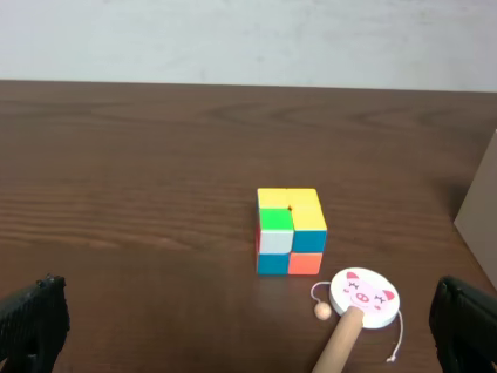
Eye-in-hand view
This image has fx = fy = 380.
If the wooden stick @ (336, 351) must leave the photo by the nearest side, which way does it travel, left or right? Answer in JSON.
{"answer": "right"}
If the frame stays fixed, which way must the picture move to put the wooden stick @ (336, 351) in the centre, left or right? Answer in JSON.
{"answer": "left"}
